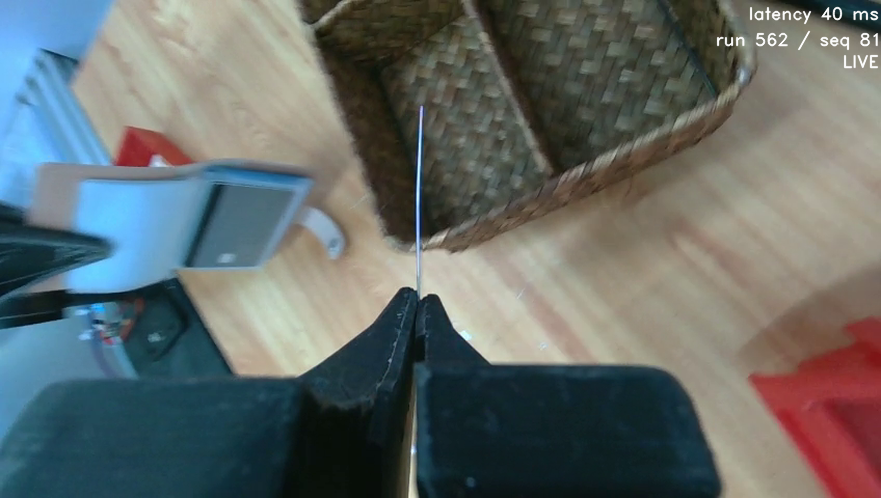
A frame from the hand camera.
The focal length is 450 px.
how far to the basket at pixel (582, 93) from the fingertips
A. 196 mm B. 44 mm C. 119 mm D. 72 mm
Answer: A.
